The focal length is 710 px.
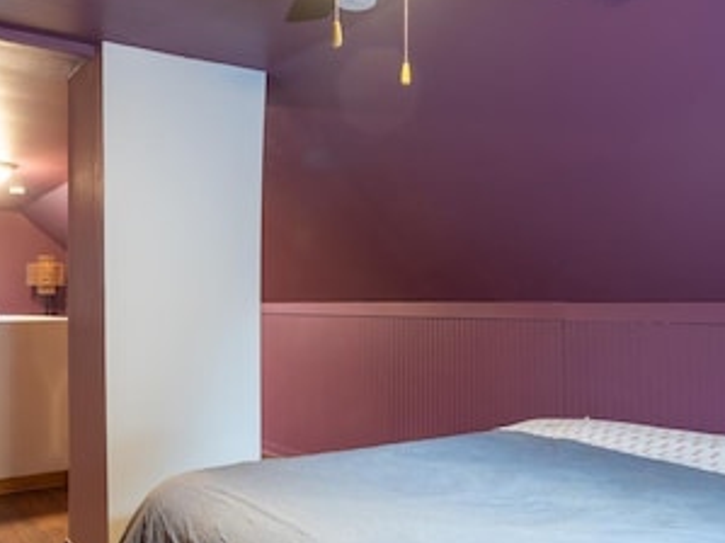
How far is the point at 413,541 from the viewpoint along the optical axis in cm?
144

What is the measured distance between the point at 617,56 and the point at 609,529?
1.40m

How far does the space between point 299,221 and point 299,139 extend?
2.39 ft

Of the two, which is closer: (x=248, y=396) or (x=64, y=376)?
(x=248, y=396)

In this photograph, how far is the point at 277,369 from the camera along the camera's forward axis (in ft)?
17.1

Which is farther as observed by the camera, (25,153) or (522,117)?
(25,153)

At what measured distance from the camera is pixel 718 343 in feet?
9.42

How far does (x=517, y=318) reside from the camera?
3.61 meters

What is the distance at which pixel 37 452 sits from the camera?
4.34 meters

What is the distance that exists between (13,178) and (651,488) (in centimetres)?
510

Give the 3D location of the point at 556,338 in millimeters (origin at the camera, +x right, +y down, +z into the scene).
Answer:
(905, 326, 3445)

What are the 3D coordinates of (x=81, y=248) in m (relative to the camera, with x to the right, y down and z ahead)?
(-1.25, -0.10, 3.04)

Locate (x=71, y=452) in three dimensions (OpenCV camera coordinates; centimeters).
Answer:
(-137, 85, 316)

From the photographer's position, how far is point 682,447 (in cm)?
244

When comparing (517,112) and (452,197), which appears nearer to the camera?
(517,112)

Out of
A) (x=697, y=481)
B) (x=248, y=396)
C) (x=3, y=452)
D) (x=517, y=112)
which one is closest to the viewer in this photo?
(x=697, y=481)

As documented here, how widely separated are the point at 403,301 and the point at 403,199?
38.0 inches

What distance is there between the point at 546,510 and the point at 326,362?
316 centimetres

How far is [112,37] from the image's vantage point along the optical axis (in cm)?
277

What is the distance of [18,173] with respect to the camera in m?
5.22

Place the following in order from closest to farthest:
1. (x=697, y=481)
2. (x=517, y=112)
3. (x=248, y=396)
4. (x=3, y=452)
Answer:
1. (x=697, y=481)
2. (x=517, y=112)
3. (x=248, y=396)
4. (x=3, y=452)

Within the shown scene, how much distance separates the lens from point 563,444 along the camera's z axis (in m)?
2.52

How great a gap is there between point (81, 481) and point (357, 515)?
192cm
